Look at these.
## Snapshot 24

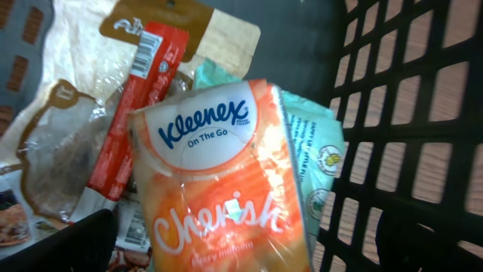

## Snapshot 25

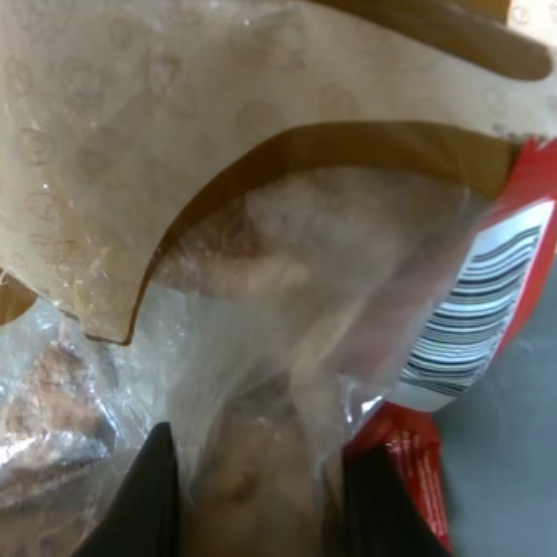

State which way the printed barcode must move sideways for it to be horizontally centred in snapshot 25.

Left

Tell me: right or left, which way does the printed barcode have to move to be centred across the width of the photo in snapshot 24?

Right

